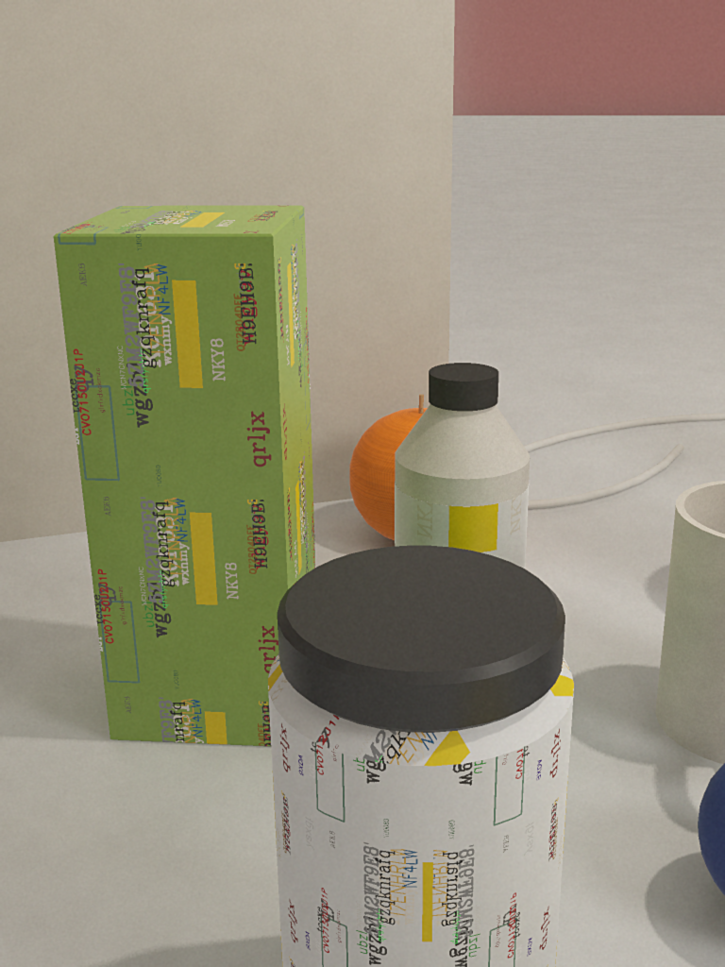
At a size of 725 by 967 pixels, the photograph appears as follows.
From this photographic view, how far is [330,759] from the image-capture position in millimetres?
240

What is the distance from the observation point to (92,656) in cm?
49.6

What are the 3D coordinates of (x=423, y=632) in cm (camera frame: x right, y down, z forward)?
(1.4, 3.3, 24.6)

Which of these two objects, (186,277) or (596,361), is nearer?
(186,277)

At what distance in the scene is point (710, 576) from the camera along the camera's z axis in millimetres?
396

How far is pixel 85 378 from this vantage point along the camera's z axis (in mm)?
380

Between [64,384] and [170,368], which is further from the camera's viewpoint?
[64,384]

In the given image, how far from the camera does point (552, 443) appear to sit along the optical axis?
75.2cm

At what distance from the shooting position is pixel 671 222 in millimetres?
1723

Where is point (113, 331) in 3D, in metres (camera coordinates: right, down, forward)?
(-0.084, -0.051, 0.373)

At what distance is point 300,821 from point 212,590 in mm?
161

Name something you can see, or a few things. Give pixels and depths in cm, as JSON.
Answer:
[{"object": "jar", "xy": [420, 761], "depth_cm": 23.4}]

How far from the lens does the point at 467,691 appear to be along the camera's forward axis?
231mm

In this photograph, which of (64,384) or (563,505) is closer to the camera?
(64,384)

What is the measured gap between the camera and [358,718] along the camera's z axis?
0.24 m

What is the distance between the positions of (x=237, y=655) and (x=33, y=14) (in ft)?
1.09

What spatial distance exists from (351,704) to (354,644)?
13mm

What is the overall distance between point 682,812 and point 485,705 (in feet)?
0.63
